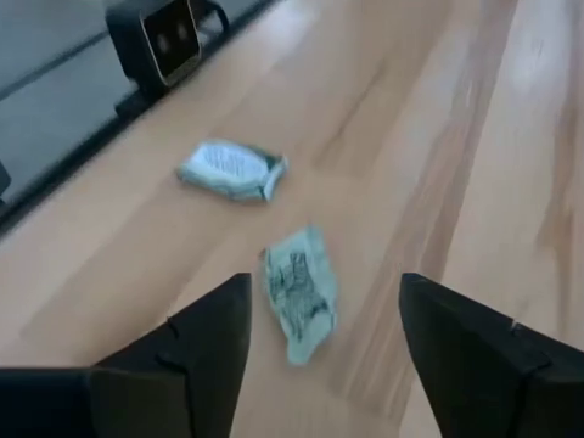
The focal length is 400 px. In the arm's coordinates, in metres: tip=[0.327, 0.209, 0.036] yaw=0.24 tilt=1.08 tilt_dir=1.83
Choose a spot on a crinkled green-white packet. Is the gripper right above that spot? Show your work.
Crinkled green-white packet: pixel (299, 280)
Spot straight below the gripper: (320, 355)
Gap right in the image ≈ -0.007 m
Gap up in the image ≈ 0.026 m
Image right, in the arm's axes = (cos(yaw), sin(yaw)) = (cos(0.24), sin(0.24)) = (0.971, 0.238)
Image up, in the arm's axes = (-sin(yaw), cos(yaw)) = (-0.238, 0.971)
Move = gap right × image right + gap up × image up = -0.007 × (0.971, 0.238) + 0.026 × (-0.238, 0.971) = (-0.013, 0.024) m
New position = tip + move = (0.327, 0.209) + (-0.013, 0.024) = (0.314, 0.233) m
Distance to move = √((-0.013)² + 0.024²) = 0.027 m
Lined up (within 0.02 m)? 0.027 ≥ 0.02, so no
